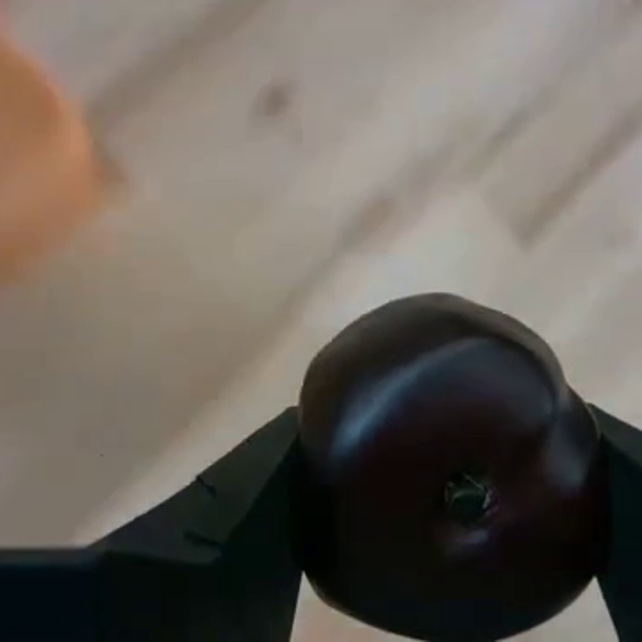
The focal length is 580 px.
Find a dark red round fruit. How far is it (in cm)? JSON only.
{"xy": [453, 493], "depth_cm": 7.9}
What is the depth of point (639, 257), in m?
0.291
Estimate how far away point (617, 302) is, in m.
0.288
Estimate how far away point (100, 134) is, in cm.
23.7
